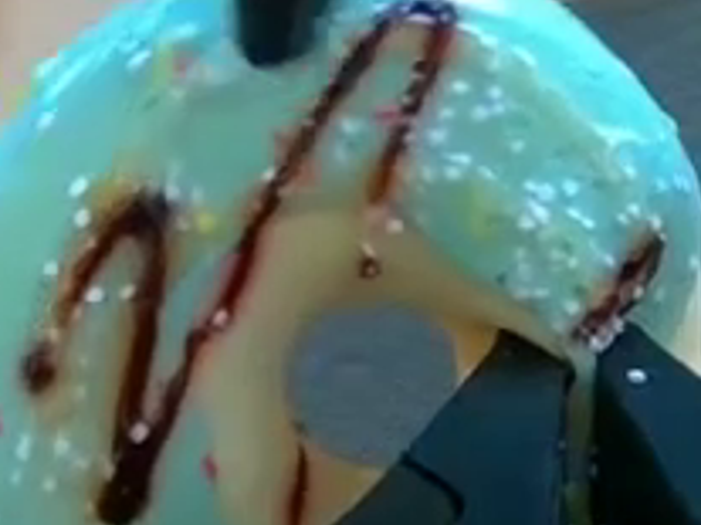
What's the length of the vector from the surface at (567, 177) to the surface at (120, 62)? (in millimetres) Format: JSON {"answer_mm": 42}
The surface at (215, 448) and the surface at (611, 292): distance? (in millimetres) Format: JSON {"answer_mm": 38}
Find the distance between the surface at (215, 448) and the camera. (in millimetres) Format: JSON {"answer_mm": 100}
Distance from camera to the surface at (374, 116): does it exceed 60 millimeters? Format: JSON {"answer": true}
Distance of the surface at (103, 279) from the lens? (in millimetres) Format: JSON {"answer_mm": 101}
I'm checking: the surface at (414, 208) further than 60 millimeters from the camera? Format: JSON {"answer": true}
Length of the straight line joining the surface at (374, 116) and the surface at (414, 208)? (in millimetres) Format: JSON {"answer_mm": 9}
